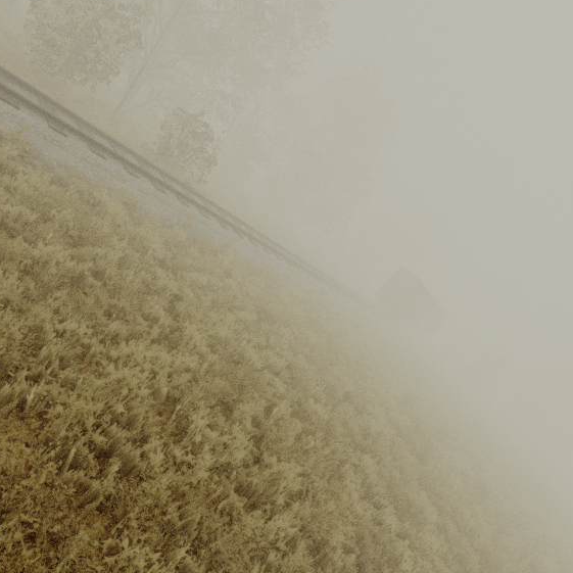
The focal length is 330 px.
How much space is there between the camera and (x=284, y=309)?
11.4 metres

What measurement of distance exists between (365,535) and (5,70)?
1316 cm

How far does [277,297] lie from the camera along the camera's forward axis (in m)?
12.5

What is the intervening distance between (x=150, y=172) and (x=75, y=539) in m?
11.4

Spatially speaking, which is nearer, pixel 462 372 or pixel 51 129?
pixel 51 129

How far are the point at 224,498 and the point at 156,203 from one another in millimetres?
8577

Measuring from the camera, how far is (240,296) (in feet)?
29.6

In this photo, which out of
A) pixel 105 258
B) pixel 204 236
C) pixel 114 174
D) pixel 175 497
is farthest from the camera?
pixel 204 236

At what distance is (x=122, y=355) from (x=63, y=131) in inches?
293

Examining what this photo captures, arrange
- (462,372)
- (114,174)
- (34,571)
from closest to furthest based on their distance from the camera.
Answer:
1. (34,571)
2. (114,174)
3. (462,372)

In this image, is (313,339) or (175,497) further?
(313,339)

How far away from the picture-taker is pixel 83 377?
14.0ft

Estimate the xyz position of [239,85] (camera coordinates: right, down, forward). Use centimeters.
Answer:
(-335, -1457, 2429)

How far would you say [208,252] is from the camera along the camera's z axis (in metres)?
10.6

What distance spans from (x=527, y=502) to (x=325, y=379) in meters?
12.7

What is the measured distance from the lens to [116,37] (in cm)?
1206

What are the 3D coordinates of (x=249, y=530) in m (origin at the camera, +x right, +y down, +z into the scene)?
(-0.39, 2.61, 3.45)

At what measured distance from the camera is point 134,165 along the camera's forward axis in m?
10.5

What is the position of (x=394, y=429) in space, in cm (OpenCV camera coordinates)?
(339, 446, 992)

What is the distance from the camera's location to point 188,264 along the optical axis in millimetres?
8616

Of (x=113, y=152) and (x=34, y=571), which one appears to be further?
(x=113, y=152)
